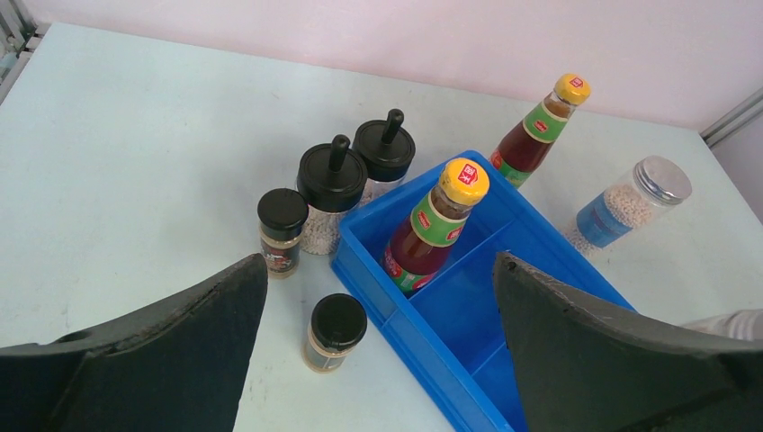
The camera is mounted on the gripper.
**Question:** By how much, and which way, is the blue tray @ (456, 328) off to the side of the gripper? [inches] Roughly is fine. Return JSON. Positive means left.
**Answer:** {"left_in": -3}

**Question:** By how much, and which way, is the blue-labelled jar @ (652, 188) off to the side of the gripper? [inches] Roughly is fine. Return JSON. Use signs: + is left.
**Answer:** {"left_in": -11}

**Question:** By how much, and which way, is the small black-lidded spice jar @ (282, 207) off to the side of the gripper? [inches] Roughly is fine. Return JSON. Use signs: + is left.
**Answer:** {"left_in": 3}

**Question:** How far are the fingers' ends from the bead-filled jar @ (332, 175)? [inches] Roughly is fine. Return JSON.
**Answer:** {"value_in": 8}

**Question:** find the forward offset of the blue tray from the fingertips along the gripper's axis
[inches] Roughly is fine. Return JSON.
**Answer:** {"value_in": 3}

